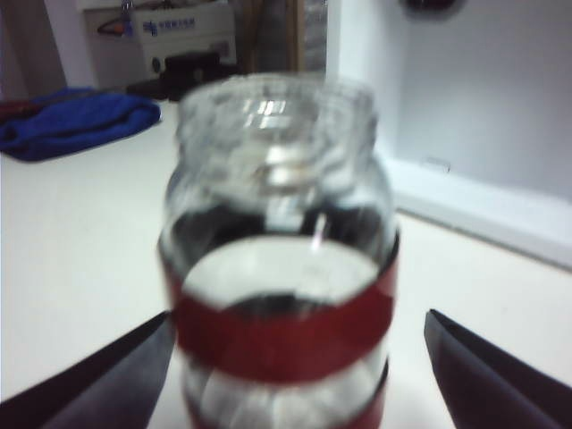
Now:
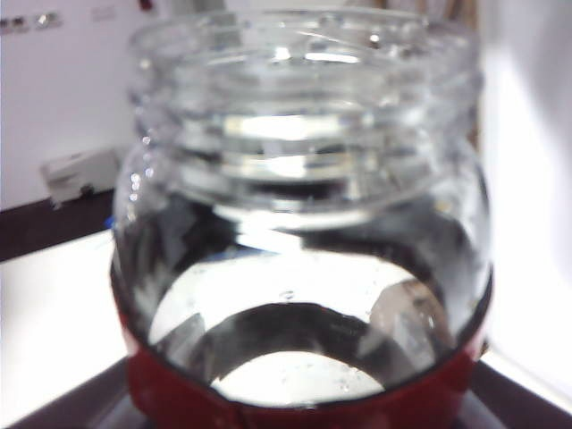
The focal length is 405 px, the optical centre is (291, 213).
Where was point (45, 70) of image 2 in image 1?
out of view
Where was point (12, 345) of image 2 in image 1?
out of view
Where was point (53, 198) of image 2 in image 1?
out of view
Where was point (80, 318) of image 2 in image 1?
out of view
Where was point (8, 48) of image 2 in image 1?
out of view
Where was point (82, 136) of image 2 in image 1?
out of view
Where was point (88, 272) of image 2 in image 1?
out of view
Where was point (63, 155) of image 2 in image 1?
out of view
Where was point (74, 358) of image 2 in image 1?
out of view
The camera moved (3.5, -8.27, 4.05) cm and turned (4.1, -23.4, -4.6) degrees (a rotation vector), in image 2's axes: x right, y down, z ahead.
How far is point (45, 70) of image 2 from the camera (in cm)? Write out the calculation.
Match in image 1: out of view, so can't triangulate
Estimated depth: about 221.6 cm
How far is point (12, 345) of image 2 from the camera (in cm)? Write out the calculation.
Match in image 1: out of view, so can't triangulate
Estimated depth: about 34.6 cm
